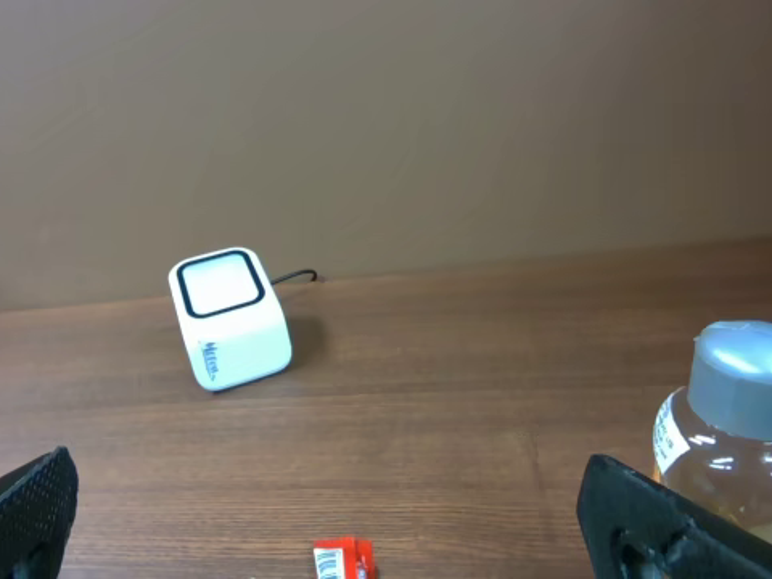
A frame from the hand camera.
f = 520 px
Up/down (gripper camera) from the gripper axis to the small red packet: down
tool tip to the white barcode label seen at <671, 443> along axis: 9.2 cm
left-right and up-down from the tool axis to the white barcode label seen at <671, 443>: 13.7 cm right, 7.1 cm down
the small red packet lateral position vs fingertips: 1.3 cm right
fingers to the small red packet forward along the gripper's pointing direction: 13.2 cm
